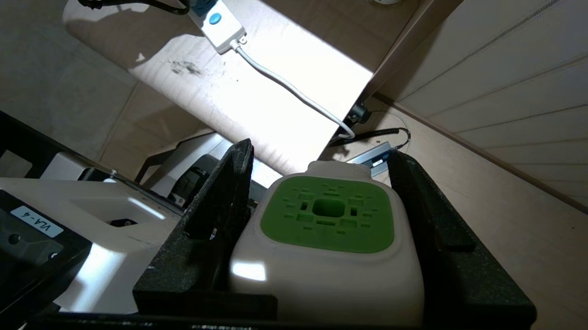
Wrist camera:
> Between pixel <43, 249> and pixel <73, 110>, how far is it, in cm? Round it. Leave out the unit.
123
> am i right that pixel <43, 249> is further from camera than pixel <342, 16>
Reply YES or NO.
NO
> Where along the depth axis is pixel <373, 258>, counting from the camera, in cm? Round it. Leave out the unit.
8
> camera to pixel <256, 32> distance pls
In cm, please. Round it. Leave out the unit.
46
